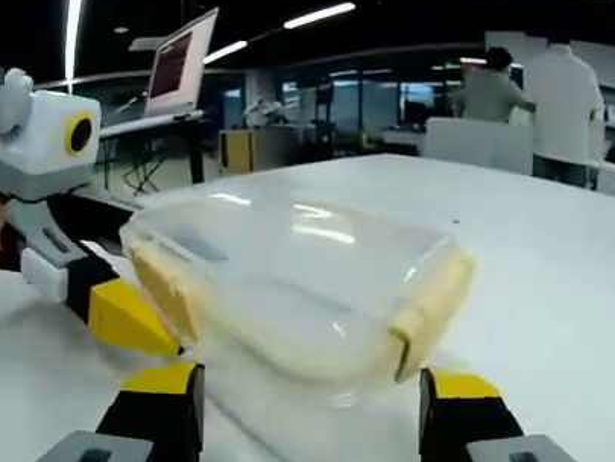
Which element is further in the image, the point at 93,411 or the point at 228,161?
the point at 228,161

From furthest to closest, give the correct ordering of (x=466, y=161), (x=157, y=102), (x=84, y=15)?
(x=84, y=15), (x=466, y=161), (x=157, y=102)

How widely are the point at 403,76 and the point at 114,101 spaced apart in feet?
16.854

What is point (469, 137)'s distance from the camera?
1.161 meters

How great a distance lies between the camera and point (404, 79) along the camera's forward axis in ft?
15.450

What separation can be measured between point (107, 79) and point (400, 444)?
21.526 feet

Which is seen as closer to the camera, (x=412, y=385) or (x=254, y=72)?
(x=412, y=385)

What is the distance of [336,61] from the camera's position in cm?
498.0

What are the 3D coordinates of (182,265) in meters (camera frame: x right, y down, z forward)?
(-0.055, 0.015, 0.136)

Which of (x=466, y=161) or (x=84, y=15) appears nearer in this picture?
(x=466, y=161)

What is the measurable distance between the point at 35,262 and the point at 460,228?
0.401m

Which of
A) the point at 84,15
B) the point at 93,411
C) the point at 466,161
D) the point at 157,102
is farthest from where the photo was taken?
the point at 84,15

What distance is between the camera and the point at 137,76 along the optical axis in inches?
192.18

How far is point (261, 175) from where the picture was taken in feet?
2.366

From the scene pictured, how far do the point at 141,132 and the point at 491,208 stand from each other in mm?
630

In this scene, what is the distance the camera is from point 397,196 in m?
0.511

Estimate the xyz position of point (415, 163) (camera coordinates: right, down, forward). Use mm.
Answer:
(315, -196, 890)

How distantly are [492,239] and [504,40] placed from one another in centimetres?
560.3

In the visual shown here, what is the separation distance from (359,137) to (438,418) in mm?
5144

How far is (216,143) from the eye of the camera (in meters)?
5.390

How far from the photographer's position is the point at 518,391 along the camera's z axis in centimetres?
12.6

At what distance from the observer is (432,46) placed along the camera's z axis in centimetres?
441.4

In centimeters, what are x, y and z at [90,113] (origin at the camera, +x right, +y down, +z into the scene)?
(-13.7, -7.4, 16.0)
